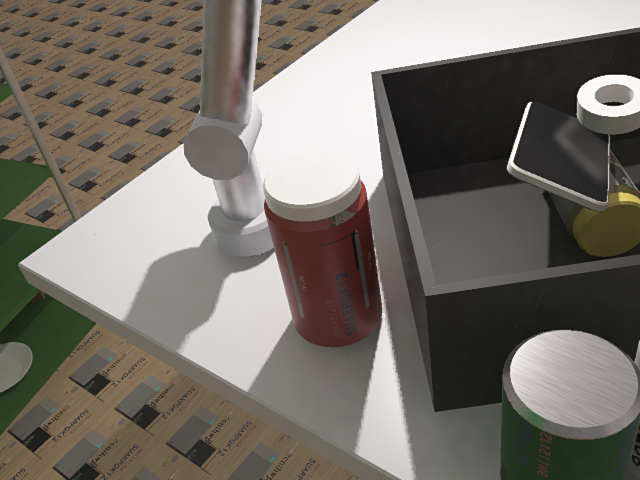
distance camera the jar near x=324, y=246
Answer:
I'd say 495 millimeters.
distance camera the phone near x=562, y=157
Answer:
I'd say 546 millimeters.
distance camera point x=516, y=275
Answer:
I'd say 435 millimeters.
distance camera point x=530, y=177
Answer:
I'd say 507 millimeters.
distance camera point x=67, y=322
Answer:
I'd say 1593 millimeters.
